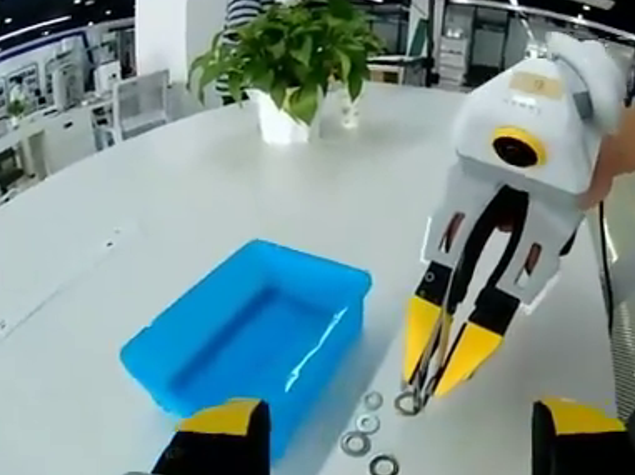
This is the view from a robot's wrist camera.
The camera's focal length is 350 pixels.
Q: distance from camera to the washers located at (355, 440)? Roughly is fine.
A: 20cm
Q: What distance is the container located at (250, 337) from the camera at? Roughly is fine.
A: 28cm
Q: Distance from the washers located at (355, 440) to the spot at (509, 245)? Roughly is fine.
A: 16cm
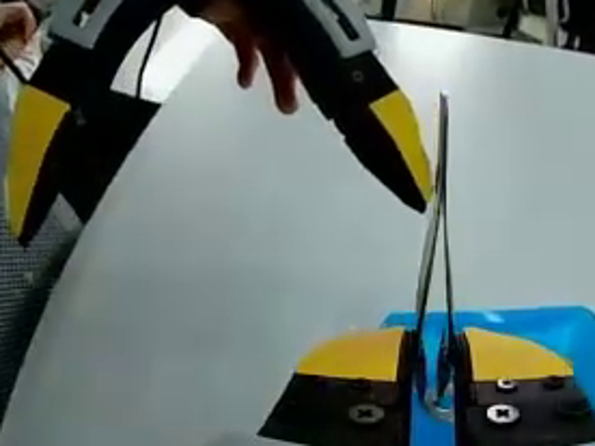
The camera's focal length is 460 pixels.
Q: distance from camera to the spot at (305, 403)? Roughly is fine.
A: 8cm
Q: What distance is the spot at (54, 33) from the camera at? Roughly is fine.
A: 14cm
Q: Distance from the spot at (115, 251) to the spot at (54, 33)? Roughly is fine.
A: 20cm
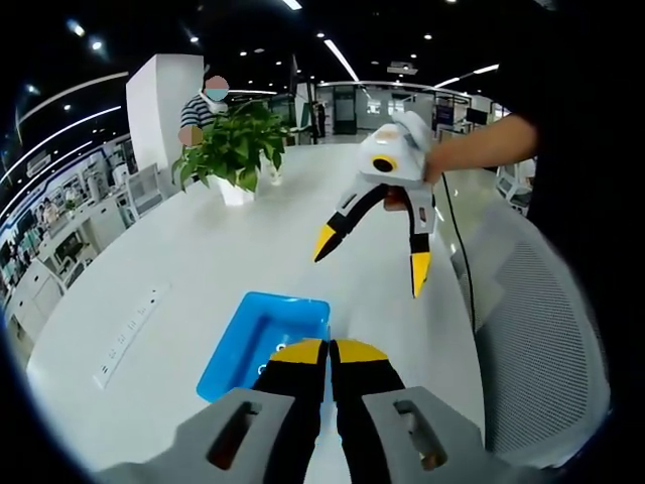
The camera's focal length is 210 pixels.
Q: distance from camera to the container located at (237, 349)? Roughly is fine.
A: 24cm
Q: What distance is the spot at (375, 151) from the camera at? Roughly is fine.
A: 20cm
Q: Distance from the spot at (337, 361) to the container located at (237, 349)? Roughly is fine.
A: 22cm
